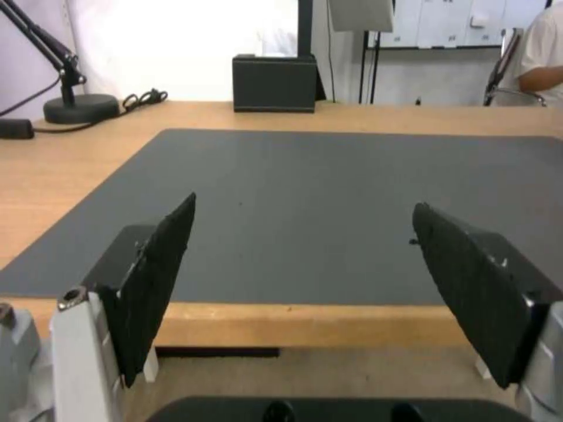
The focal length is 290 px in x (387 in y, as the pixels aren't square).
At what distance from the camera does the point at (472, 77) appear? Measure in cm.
281.6 cm
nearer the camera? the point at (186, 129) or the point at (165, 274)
the point at (165, 274)
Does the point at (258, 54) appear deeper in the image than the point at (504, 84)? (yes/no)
no
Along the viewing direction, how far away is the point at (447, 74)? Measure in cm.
281.0 cm
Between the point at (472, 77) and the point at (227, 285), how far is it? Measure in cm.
339.9 cm
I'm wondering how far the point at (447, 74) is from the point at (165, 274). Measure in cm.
335.9 cm
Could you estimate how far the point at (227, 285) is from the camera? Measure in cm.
24.9 cm
